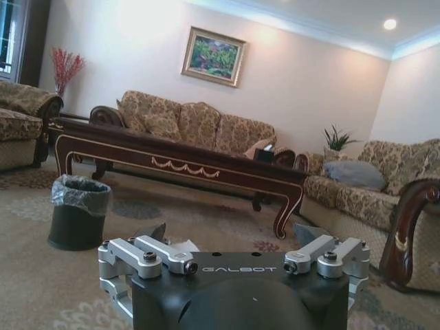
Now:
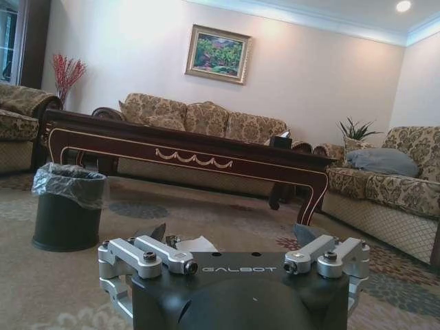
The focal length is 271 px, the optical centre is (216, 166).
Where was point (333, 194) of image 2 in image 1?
[310, 201]
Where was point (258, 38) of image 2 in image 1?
[253, 43]
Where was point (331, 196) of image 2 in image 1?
[308, 202]
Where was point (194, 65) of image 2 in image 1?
[190, 66]
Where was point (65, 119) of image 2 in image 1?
[72, 127]
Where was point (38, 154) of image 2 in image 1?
[41, 151]
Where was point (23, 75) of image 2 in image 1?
[23, 69]
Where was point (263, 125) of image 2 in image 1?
[252, 128]
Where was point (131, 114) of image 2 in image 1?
[128, 113]
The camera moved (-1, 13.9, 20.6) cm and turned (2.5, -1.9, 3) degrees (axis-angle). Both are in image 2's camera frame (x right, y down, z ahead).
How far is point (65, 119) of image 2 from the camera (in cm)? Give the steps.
In image 1: (72, 127)
Lens distortion: small
Corrected for the turn = (72, 127) rotated by (-2.5, 1.9, -3) degrees = (82, 147)
Shift in y = 147 - 119 = 28 px
Pixels from centre = 147 - 166 = -19 px
Depth = (focal length × move down - pixels from centre × move ahead) / shift = (271 × 13.9 - (-19) × 20.6) / 28 = (3766.9 - (-391.4)) / 28 = 4158.3 / 28 = 148.5 cm
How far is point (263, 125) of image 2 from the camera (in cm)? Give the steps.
In image 1: (252, 128)
Lens distortion: small
Corrected for the turn = (252, 128) rotated by (-2.5, 1.9, -3) degrees = (259, 138)
Shift in y = 138 - 125 = 13 px
Pixels from centre = 138 - 166 = -28 px
Depth = (focal length × move down - pixels from centre × move ahead) / shift = (271 × 13.9 - (-28) × 20.6) / 13 = (3766.9 - (-576.8)) / 13 = 4343.7 / 13 = 334.1 cm
